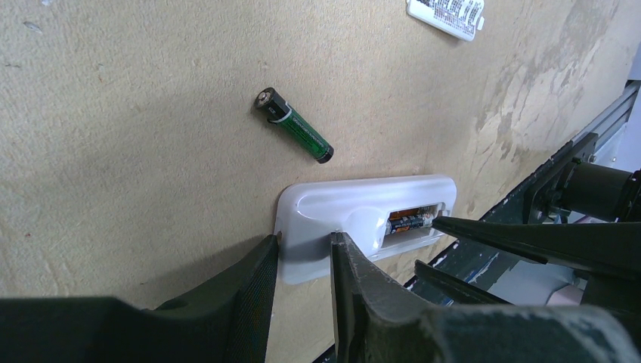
What's the forward offset of the battery at [270, 103] from the fingertips along the tool axis?

2.2cm

how far sideways is the battery at [270, 103] from the tool tip

left by 1.3cm

